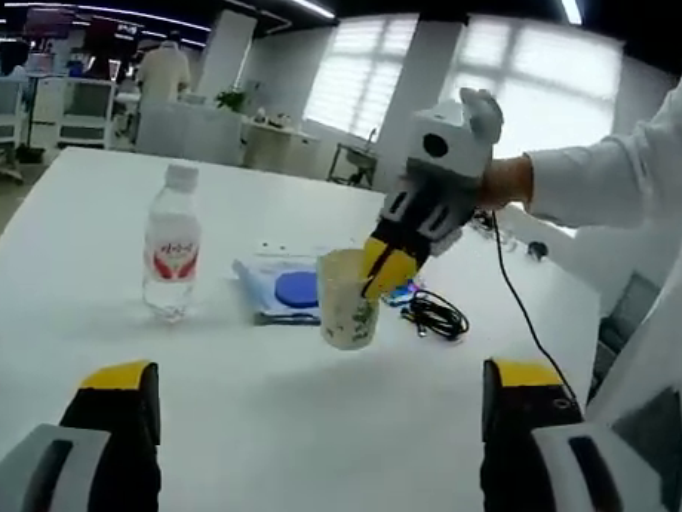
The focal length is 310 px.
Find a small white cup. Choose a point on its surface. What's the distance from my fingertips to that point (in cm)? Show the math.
Where the fingertips would meet: at (315, 349), depth ≈ 12.4 cm
Small white cup: at (347, 313), depth ≈ 25.8 cm
Ahead = object depth - fingertip depth = 25.8 - 12.4 = 13.4 cm
Right of the fingertips ≈ 2.5 cm
Down from the fingertips ≈ 2.1 cm
Total distance = sqrt(ahead^2 + right^2 + down^2) = sqrt(13.4^2 + 2.5^2 + 2.1^2) = 13.8 cm
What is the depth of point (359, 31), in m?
3.852
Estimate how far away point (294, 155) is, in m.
3.572
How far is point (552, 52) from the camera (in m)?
1.882
